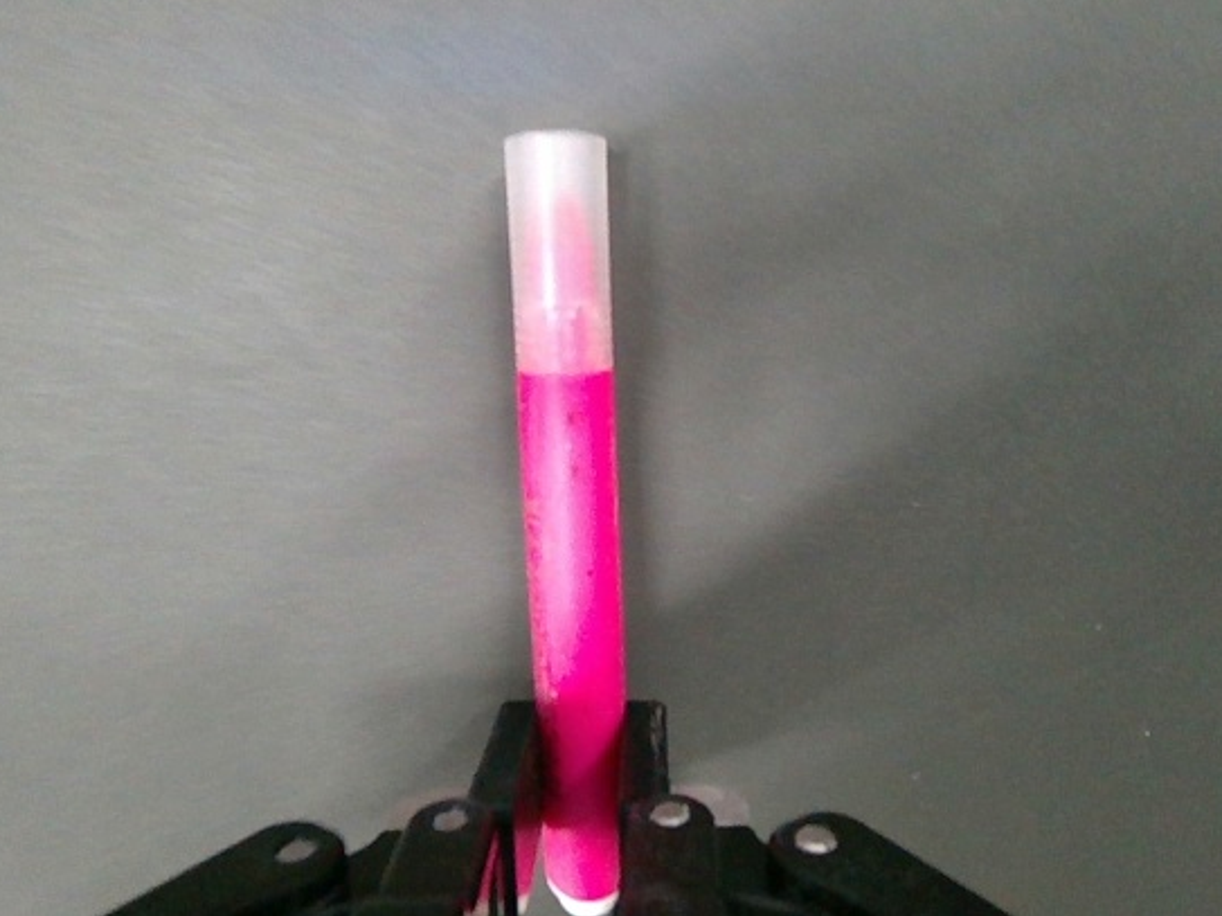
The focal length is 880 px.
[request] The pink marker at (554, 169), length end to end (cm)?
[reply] 12.7 centimetres, roughly.
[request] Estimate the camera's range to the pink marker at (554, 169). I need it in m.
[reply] Depth: 0.124 metres.
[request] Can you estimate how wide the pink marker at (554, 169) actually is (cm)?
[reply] Best guess: 1.5 centimetres.
